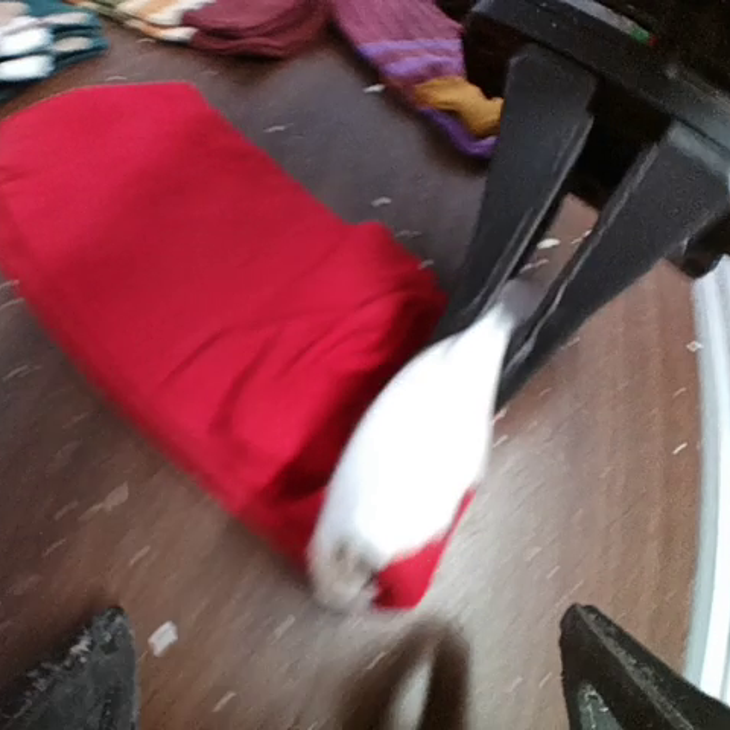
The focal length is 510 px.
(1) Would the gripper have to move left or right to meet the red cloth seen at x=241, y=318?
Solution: Left, I think.
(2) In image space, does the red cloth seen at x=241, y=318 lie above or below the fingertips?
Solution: The red cloth seen at x=241, y=318 appears above the fingertips in the camera image.
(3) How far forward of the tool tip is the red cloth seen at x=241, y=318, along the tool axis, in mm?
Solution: Looks like 59 mm.
